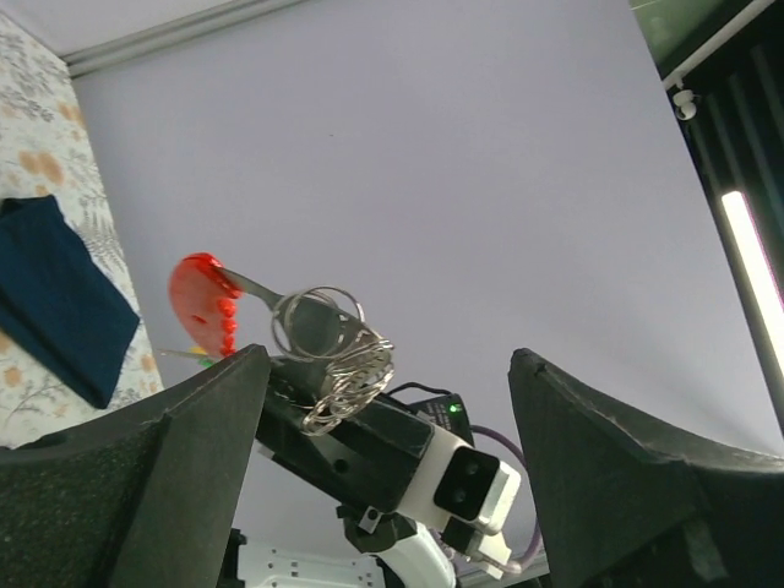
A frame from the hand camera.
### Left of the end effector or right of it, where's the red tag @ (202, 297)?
Left, as far as I can tell.

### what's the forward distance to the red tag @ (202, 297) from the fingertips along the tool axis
Close to 0.031 m.

